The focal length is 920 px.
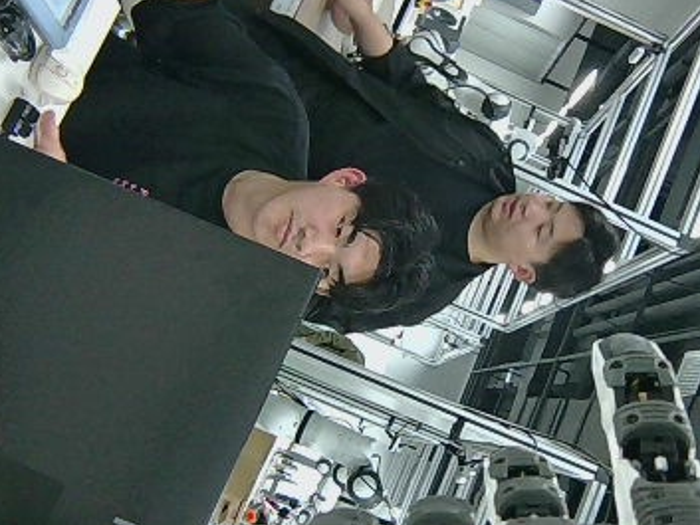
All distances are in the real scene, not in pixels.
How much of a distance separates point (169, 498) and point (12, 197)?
24.7 centimetres

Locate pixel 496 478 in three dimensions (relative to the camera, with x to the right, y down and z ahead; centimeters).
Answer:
(3.5, 5.2, 21.9)

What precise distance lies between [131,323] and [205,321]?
0.168 feet

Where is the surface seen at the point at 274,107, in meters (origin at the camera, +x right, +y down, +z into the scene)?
(-0.112, -0.235, 1.437)

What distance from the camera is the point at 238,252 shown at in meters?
0.68

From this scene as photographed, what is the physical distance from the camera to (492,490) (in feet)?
0.77

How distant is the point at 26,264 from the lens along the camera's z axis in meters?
0.69

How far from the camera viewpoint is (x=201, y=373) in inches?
26.14

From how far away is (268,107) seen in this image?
1433 millimetres

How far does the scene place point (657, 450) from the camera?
183 millimetres

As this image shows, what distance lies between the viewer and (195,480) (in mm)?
650

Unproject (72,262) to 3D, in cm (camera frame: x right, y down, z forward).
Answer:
(-19.6, 0.1, 68.7)

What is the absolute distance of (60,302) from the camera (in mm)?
681

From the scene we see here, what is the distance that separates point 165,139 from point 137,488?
80.6cm

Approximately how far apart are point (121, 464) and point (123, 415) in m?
0.03

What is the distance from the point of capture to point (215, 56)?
55.48 inches

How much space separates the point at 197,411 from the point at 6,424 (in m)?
0.13
